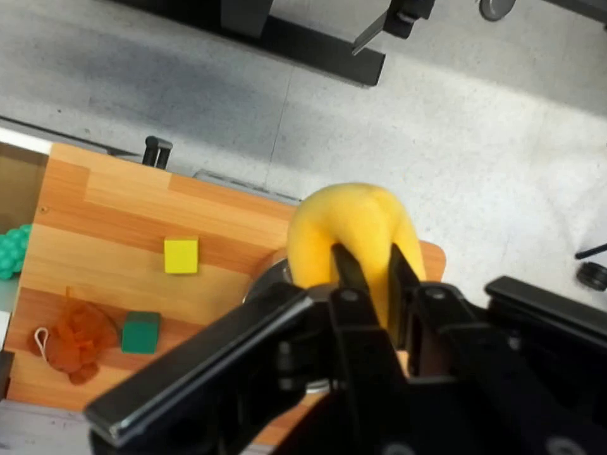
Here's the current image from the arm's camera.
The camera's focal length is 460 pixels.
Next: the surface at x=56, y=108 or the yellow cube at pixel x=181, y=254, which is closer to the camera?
the yellow cube at pixel x=181, y=254
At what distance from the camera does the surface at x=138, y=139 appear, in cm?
94.9cm
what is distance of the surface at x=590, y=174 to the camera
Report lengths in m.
1.159m
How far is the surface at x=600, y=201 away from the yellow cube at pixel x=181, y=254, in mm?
1157mm
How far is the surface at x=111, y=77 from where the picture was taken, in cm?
92.1cm
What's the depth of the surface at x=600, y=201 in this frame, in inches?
46.4in
